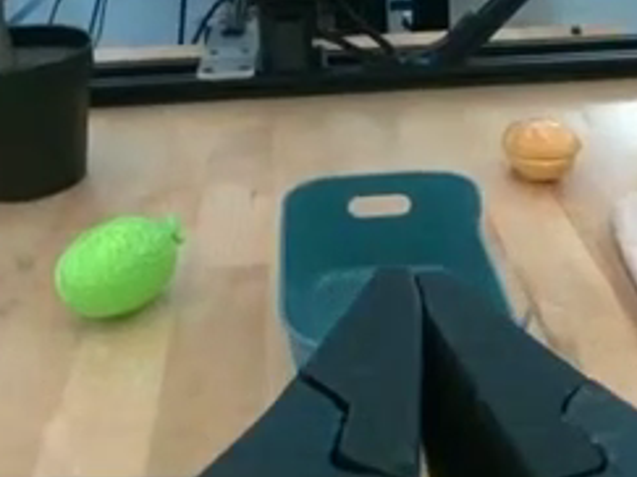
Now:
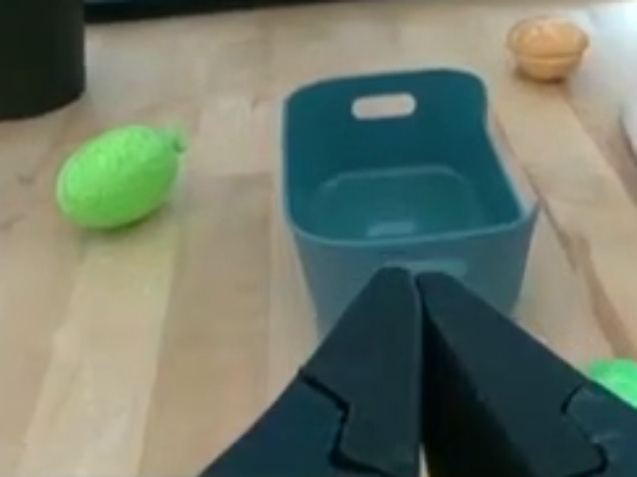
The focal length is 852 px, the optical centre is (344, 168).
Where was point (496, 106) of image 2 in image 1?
[490, 208]
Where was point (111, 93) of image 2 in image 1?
[112, 178]
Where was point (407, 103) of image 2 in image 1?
[402, 203]
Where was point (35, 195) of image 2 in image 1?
[33, 280]
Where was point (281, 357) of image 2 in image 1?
hidden
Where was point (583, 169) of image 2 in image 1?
[574, 272]
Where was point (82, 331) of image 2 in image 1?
[74, 423]
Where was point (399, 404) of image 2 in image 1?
on the gripper
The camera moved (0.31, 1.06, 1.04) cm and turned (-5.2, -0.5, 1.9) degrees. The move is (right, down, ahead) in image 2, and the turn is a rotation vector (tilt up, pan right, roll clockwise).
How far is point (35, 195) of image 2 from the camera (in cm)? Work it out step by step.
Match in image 1: (33, 280)
Lens distortion: small
Without the rotation = (33, 280) rotated by (5.2, 0.5, -1.9) degrees = (46, 212)
Shift in y = 212 − 195 = 17 px
Pixels from centre = 212 − 168 = 44 px
Depth = (focal length × move down − pixels from centre × move ahead) ÷ shift = (852 × 1.06 − 44 × 1.04) ÷ 17 = (903.12 − 45.76) ÷ 17 = 857.36 ÷ 17 = 50.4 cm
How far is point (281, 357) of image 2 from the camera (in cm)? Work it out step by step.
Match in image 1: hidden, so can't triangulate
Depth by eye ≈ 35.7 cm
